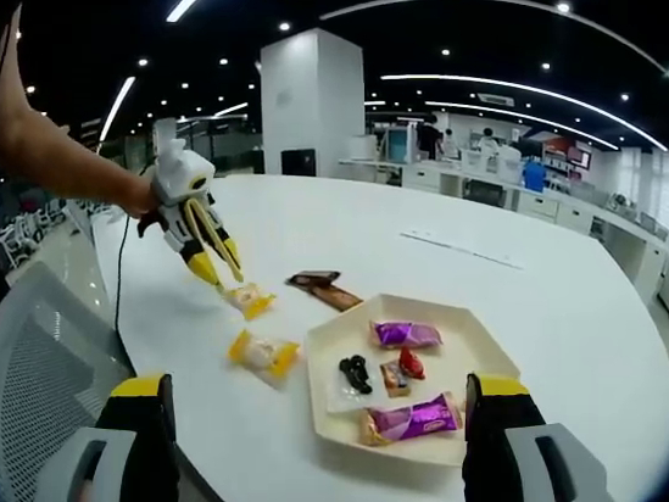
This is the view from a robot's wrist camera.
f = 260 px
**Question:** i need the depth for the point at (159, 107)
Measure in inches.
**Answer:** Approx. 158.0 inches

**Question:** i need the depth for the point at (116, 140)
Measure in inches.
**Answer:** Approx. 145.1 inches

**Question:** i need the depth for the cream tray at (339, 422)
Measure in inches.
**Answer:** Approx. 6.8 inches

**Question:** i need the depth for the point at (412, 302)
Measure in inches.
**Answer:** Approx. 11.8 inches

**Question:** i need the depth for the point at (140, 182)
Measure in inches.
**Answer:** Approx. 11.5 inches

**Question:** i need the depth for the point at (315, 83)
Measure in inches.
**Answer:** Approx. 97.0 inches

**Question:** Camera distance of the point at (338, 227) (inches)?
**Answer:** Approx. 25.5 inches

